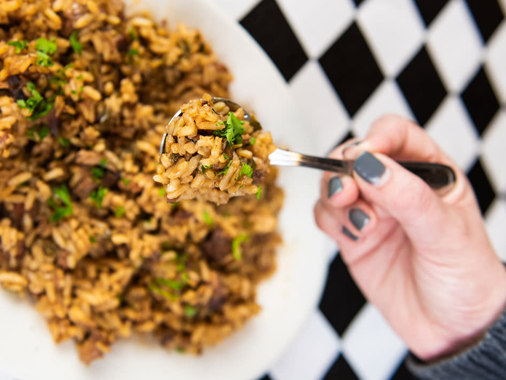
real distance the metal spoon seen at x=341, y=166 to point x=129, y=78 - 125 millimetres.
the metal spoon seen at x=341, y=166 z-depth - 290 millimetres.
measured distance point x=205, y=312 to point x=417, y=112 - 237 millimetres.
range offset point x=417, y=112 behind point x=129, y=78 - 124 millimetres.
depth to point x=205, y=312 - 328 millimetres.
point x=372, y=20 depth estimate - 408 millimetres.
